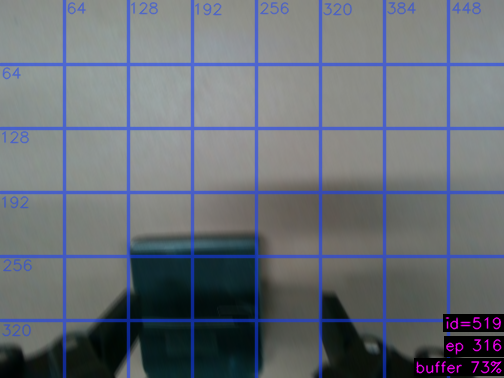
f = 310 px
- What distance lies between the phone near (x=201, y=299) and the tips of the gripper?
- 0.7 inches
